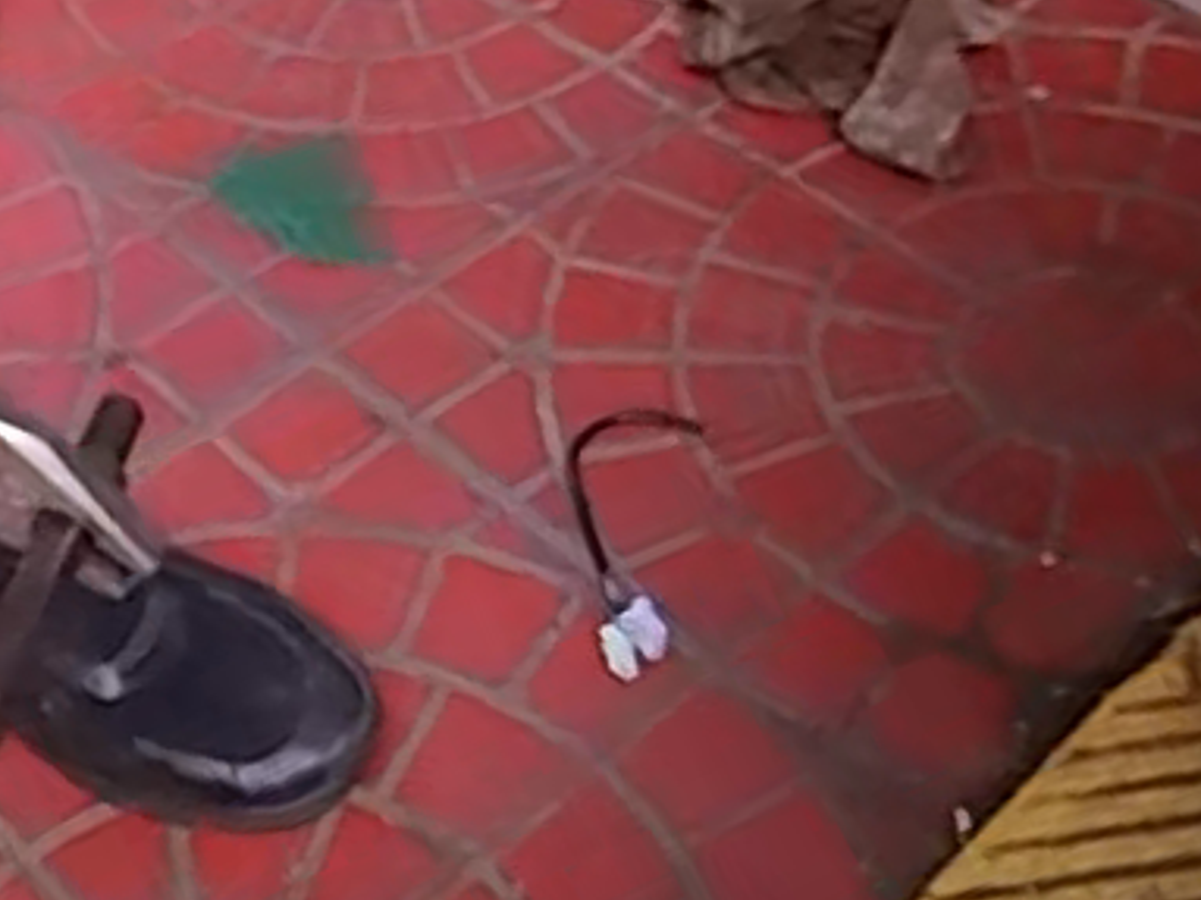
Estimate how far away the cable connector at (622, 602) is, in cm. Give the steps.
Opposite edges: (656, 407), (615, 679)
True span ≈ 11.6 cm
Span in the image = √((656 − 615)² + (679 − 407)²) = 275 px
Focal length ≈ 1800 px
Distance from the camera = focal length × true span ÷ span in the image = 1800 × 11.6 ÷ 275 = 75.9 cm
